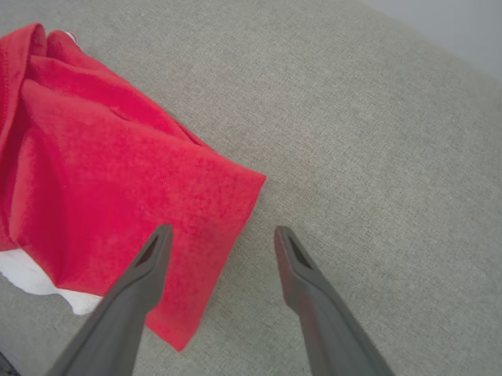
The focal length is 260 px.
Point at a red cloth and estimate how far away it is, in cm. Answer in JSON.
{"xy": [86, 170], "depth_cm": 16.4}
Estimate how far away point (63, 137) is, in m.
0.162
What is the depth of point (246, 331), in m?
0.175
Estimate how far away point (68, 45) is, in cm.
19.0
